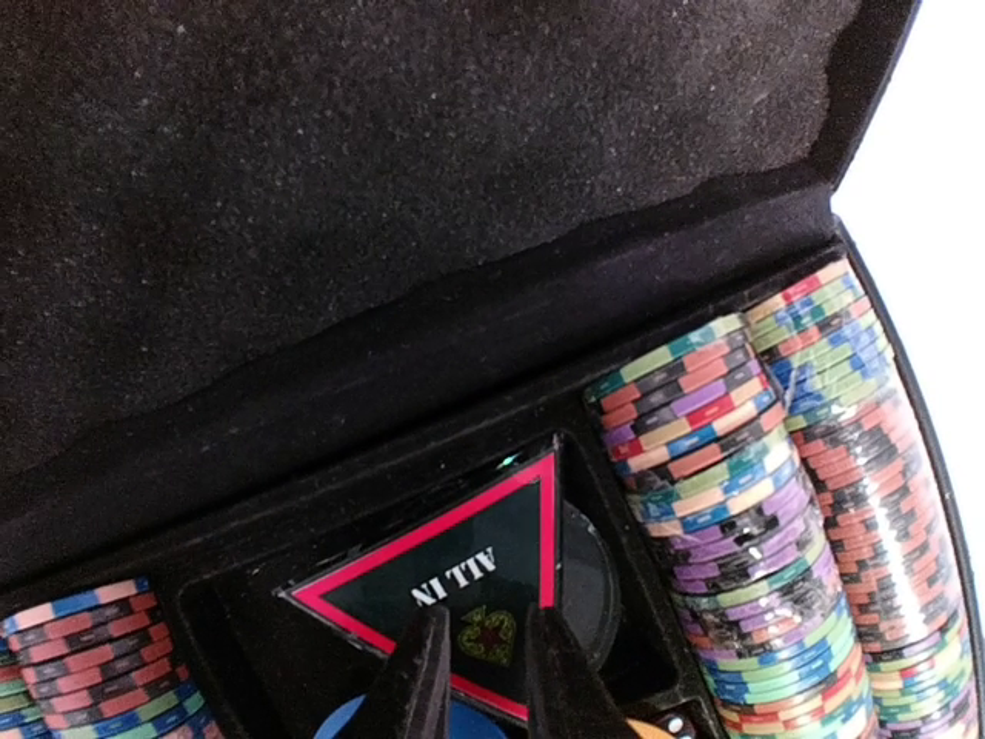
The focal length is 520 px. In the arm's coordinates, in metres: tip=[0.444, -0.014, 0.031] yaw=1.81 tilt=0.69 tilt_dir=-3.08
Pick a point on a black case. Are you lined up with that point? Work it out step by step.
Black case: at (316, 447)
Where the gripper would land if it went straight down: (486, 620)
Error right in the image ≈ -0.033 m
Error up in the image ≈ 0.035 m
Image right, in the arm's axes = (cos(yaw), sin(yaw)) = (cos(1.81), sin(1.81)) = (-0.237, 0.972)
Image up, in the arm's axes = (-sin(yaw), cos(yaw)) = (-0.972, -0.237)
Move = error right * image right + error up * image up = -0.033 * (-0.237, 0.972) + 0.035 * (-0.972, -0.237) = (-0.026, -0.040) m
New position = tip + move = (0.444, -0.014) + (-0.026, -0.040) = (0.418, -0.054) m
Length of the move = sqrt((-0.026)^2 + (-0.040)^2) = 0.048 m
Lined up (within 0.02 m)? 0.048 >= 0.02, so no
